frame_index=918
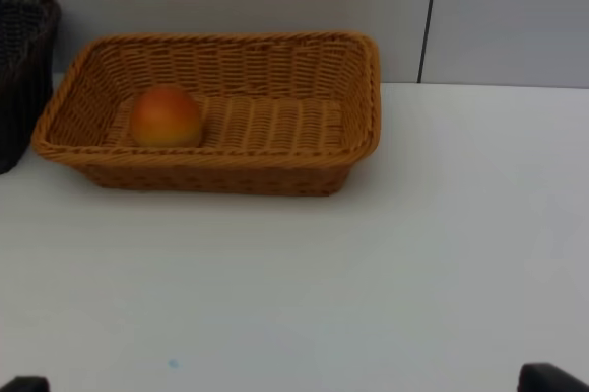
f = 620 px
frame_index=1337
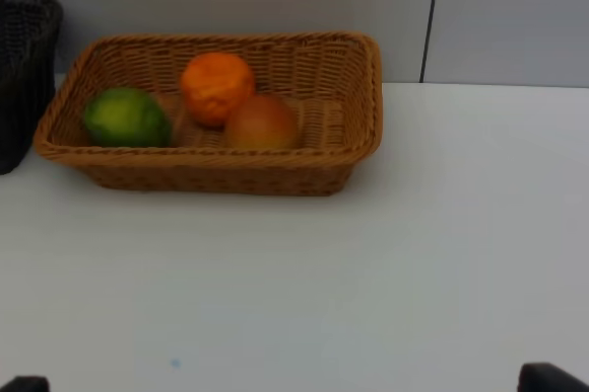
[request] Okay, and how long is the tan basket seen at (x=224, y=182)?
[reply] Somewhere around 301mm.
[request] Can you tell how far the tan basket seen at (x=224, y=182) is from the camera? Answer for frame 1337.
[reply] It's 552mm away.
